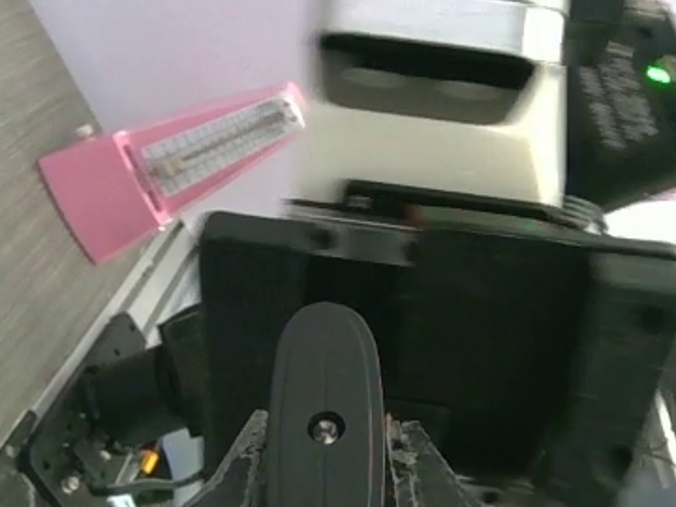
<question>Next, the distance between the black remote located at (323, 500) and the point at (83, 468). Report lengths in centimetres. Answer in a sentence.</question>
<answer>It comes to 48.0 centimetres.</answer>
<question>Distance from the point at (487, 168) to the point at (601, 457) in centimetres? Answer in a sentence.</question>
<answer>It's about 6.8 centimetres.</answer>
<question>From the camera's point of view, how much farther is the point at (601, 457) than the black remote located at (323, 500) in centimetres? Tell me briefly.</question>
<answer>7.8 centimetres more distance.</answer>
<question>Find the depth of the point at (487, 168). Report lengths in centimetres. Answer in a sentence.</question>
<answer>It's 18.4 centimetres away.</answer>
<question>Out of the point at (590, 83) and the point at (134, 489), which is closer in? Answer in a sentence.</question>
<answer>The point at (590, 83) is in front.</answer>
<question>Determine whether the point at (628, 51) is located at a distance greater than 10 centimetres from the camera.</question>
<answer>Yes</answer>
